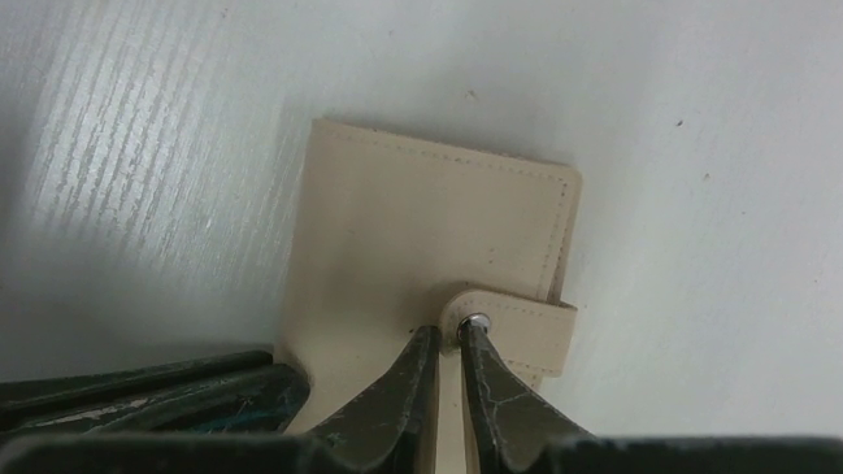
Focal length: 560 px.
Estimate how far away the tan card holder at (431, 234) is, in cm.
15.7
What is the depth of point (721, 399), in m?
0.208
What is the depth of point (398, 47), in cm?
14.9
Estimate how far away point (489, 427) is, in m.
0.082
